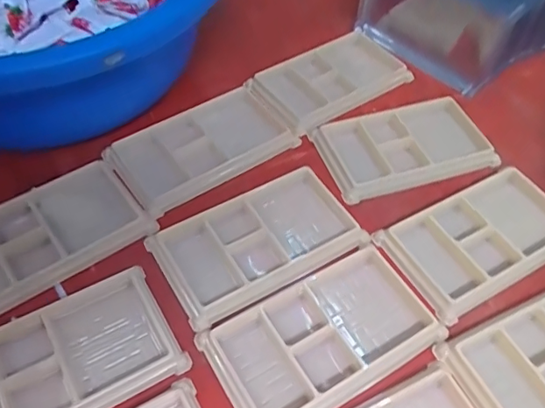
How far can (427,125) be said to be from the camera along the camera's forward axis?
0.474 meters

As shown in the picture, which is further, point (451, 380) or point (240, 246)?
point (240, 246)

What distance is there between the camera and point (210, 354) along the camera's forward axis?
0.327m

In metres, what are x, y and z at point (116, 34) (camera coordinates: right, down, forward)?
(-0.098, -0.107, 0.337)

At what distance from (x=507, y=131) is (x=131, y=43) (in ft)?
1.065

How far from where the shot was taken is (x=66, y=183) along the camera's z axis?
39.2 cm

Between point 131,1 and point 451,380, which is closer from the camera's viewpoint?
point 451,380

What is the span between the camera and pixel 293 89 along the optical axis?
1.515 ft

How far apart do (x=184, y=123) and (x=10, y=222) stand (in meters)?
0.150

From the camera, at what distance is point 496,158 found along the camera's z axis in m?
0.431

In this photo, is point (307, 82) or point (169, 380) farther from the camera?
point (307, 82)

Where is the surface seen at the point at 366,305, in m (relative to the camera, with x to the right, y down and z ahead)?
(0.063, 0.067, 0.355)

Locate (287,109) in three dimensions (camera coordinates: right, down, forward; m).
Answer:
(0.013, -0.079, 0.444)

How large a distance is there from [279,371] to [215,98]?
0.776 feet

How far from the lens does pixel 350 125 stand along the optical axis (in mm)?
440

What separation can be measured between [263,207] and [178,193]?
0.064m

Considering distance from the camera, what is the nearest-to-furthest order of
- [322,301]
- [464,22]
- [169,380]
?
[169,380]
[322,301]
[464,22]

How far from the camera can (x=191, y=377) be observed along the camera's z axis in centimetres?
31.9

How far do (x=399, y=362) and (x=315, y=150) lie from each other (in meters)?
0.185

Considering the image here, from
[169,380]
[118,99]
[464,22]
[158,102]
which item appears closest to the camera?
[169,380]

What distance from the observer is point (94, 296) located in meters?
0.344

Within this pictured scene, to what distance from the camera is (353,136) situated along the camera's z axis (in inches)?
17.55

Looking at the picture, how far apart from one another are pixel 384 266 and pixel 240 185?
0.423 feet
